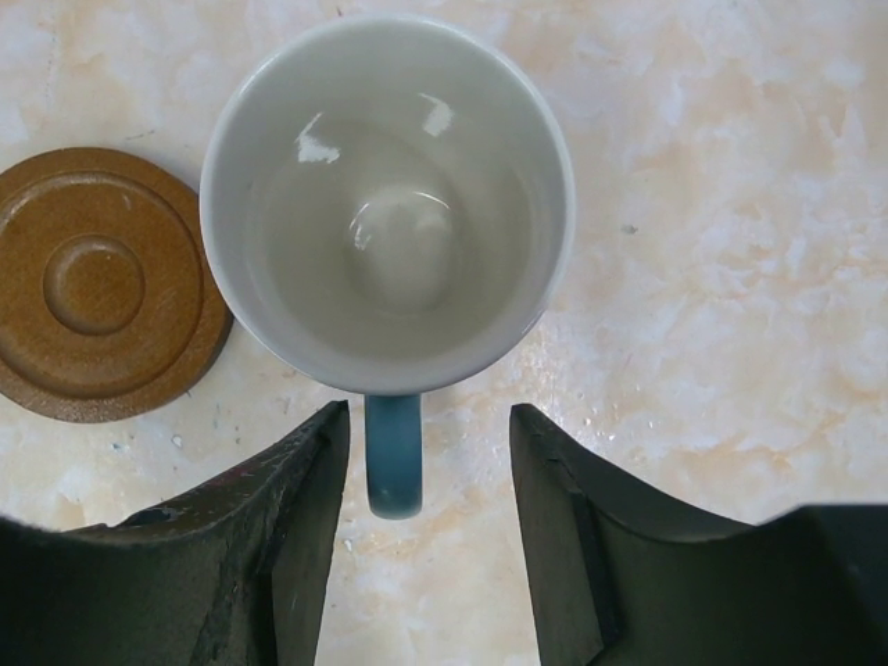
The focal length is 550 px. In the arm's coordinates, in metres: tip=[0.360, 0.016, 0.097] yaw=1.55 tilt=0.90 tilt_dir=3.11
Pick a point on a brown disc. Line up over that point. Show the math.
Brown disc: at (115, 318)
Where the gripper would land: (430, 411)
Error right in the picture ≈ -0.127 m
Error up in the picture ≈ 0.029 m
Picture right, in the arm's axes = (cos(yaw), sin(yaw)) = (cos(1.55), sin(1.55)) = (0.021, 1.000)
Picture up, in the arm's axes = (-sin(yaw), cos(yaw)) = (-1.000, 0.021)
Move = error right * picture right + error up * picture up = -0.127 * (0.021, 1.000) + 0.029 * (-1.000, 0.021) = (-0.032, -0.126) m
New position = tip + move = (0.360, 0.016) + (-0.032, -0.126) = (0.328, -0.110) m
Length of the move = sqrt((-0.032)^2 + (-0.126)^2) = 0.130 m
Lined up before moving (within 0.02 m)? 0.130 >= 0.02, so no
